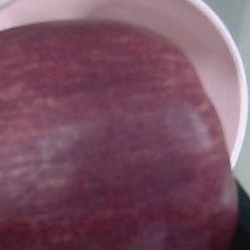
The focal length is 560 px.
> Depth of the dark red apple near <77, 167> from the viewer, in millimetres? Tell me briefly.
The dark red apple near <77, 167> appears at a camera distance of 120 millimetres.
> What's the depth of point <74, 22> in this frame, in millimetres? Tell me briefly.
The z-distance from the camera to point <74, 22> is 140 millimetres.
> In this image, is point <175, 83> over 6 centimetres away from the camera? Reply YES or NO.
YES
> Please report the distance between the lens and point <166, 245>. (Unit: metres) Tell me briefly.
The distance from the camera to point <166, 245> is 0.128 metres.
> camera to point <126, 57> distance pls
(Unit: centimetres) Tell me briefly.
The estimated depth of point <126, 57> from the camera is 12.9 centimetres.
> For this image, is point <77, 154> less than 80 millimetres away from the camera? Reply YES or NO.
NO
